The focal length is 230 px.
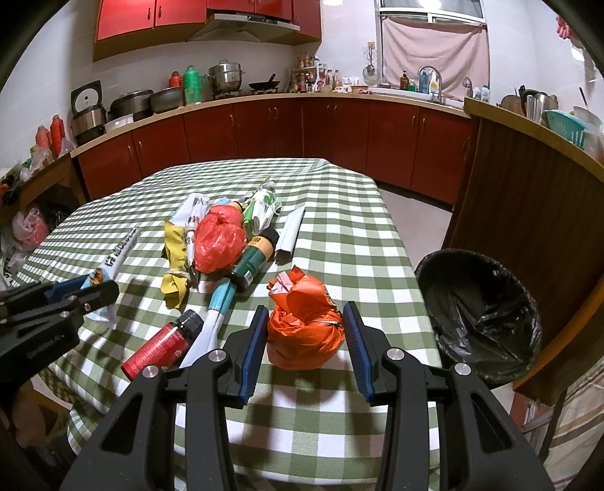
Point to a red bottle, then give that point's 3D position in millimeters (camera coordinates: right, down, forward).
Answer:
(161, 348), at (-95, 61, 122)

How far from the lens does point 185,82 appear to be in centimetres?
116.3

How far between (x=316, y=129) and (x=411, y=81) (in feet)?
3.484

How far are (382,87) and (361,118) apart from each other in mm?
666

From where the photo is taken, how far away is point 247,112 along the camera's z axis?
1.415m

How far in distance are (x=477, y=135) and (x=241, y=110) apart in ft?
4.931

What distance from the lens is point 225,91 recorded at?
1425 millimetres

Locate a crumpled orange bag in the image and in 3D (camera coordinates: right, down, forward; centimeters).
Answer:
(304, 329), at (-0.1, 3.4, 10.2)

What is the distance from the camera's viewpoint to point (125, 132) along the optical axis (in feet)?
2.778

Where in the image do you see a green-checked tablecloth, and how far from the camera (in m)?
(340, 242), 0.230 m

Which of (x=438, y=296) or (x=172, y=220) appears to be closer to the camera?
(x=172, y=220)

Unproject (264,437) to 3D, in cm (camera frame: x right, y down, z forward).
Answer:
(-2.3, 10.2, 9.9)

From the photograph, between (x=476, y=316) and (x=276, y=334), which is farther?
(x=476, y=316)

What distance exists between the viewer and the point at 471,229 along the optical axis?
507 mm

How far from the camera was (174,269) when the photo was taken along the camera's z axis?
187 millimetres

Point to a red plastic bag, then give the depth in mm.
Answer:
[219,242], 168 mm

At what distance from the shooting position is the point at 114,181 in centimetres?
91.6

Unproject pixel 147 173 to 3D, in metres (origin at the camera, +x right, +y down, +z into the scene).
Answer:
(-0.921, -0.474, 1.060)

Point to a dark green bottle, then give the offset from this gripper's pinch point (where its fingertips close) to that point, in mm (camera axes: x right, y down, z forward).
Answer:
(255,257), offset (-43, -34, 61)

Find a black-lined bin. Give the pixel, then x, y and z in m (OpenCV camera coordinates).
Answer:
(479, 314), at (0.295, 0.100, 0.301)

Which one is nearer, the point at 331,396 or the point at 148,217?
the point at 331,396

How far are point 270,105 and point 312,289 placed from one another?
186.2 cm

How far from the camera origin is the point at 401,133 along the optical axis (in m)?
1.406
